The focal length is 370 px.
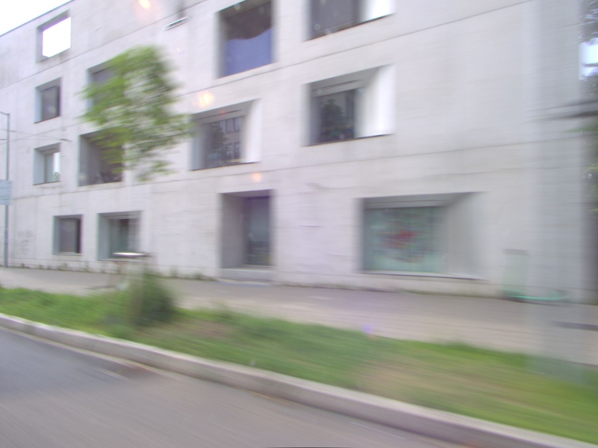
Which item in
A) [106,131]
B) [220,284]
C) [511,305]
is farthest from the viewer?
[220,284]

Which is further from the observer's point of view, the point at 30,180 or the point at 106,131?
the point at 30,180

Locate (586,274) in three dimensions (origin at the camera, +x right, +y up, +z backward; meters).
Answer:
(6.30, -1.08, -7.89)

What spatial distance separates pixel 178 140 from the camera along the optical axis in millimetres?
7284

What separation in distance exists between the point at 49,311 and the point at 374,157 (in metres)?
8.40

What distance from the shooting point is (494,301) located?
8.48 m

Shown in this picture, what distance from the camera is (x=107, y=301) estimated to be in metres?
6.72

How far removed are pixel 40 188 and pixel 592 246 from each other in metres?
24.0

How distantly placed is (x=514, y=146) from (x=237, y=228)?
9.61 metres

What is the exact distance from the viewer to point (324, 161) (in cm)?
1131

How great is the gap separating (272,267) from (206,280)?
2464 millimetres

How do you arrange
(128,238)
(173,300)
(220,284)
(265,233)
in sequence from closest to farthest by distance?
(173,300), (220,284), (265,233), (128,238)

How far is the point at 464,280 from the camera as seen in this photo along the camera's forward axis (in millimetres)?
9137

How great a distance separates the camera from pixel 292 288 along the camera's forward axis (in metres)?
11.2

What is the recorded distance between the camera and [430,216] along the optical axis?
10190 mm

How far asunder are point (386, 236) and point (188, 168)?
8.14 metres

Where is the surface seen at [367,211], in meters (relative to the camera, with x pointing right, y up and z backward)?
(2.10, 0.38, -11.14)

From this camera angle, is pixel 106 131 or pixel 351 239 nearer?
pixel 106 131

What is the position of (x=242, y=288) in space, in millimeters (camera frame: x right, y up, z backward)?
(-1761, -1927, -11431)

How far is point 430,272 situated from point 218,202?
7.76 meters

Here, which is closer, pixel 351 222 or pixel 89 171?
pixel 351 222

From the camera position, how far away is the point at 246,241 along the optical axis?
14.8 m

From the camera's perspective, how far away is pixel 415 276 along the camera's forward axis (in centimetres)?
975
